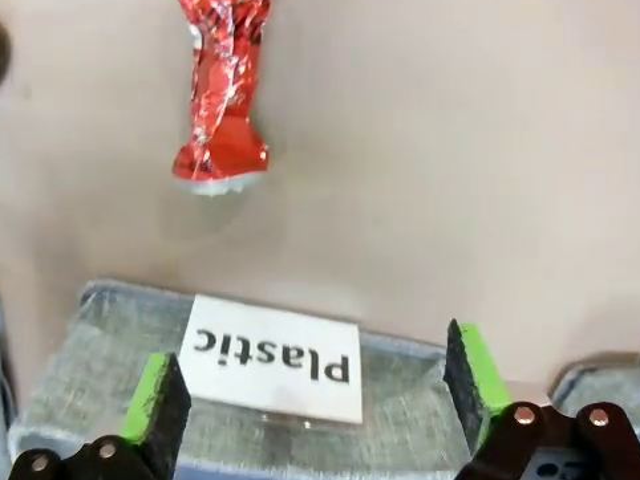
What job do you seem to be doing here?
Probably sorting waste for recycling

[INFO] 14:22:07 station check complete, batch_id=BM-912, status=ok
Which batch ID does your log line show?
The log line shows batch ID BM-912.

Depth to pixel (537, 247), please. A rough figure will do. Don't use digits.
Thirty-one centimetres

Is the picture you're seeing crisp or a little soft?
A little soft

So how far away from us is pixel (600, 252) in this picture? A rough figure will do. Don't use digits.
Thirty-two centimetres

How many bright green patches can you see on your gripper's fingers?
Two

For pixel (195, 161) and pixel (526, 96), whose distance to the camera is larger?
Pixel (526, 96)

